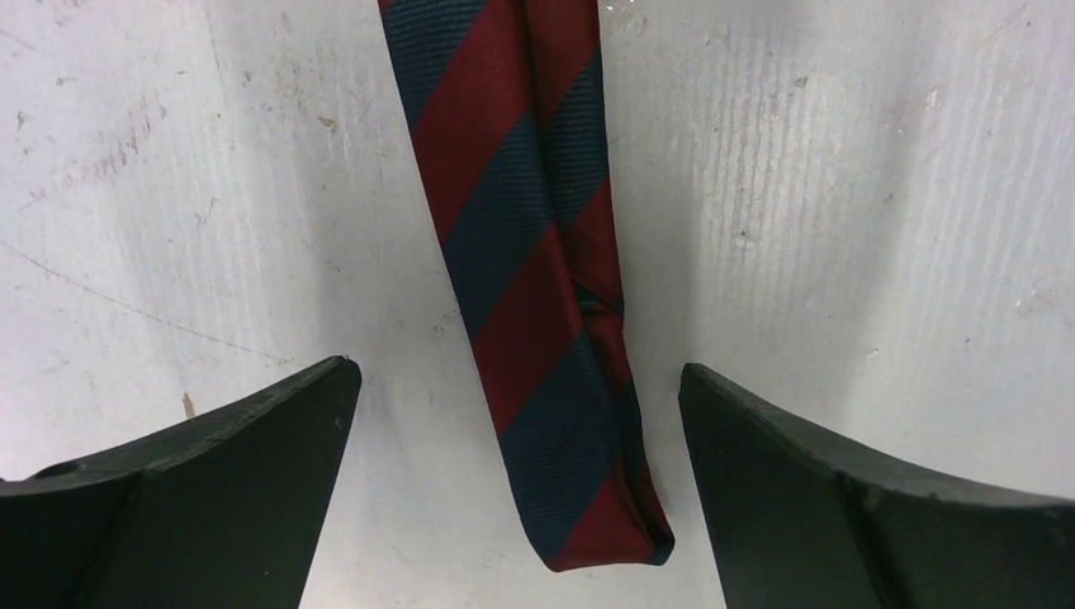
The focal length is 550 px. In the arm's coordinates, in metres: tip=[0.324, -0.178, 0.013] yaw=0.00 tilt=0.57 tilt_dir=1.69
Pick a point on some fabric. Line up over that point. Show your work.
Fabric: at (495, 57)
Where the gripper would land: (515, 373)
Gap right in the picture ≈ -0.003 m
Gap up in the picture ≈ 0.078 m
Picture right, in the arm's axes = (cos(yaw), sin(yaw)) = (cos(0.00), sin(0.00)) = (1.000, 0.000)
Picture up, in the arm's axes = (-sin(yaw), cos(yaw)) = (0.000, 1.000)
Move = gap right · picture right + gap up · picture up = -0.003 · (1.000, 0.000) + 0.078 · (0.000, 1.000) = (-0.003, 0.078) m
Goal = tip + move = (0.324, -0.178) + (-0.003, 0.078) = (0.321, -0.100) m
Length of the move = √((-0.003)² + 0.078²) = 0.078 m
Lined up already (within 0.02 m)? 0.078 ≥ 0.02, so no
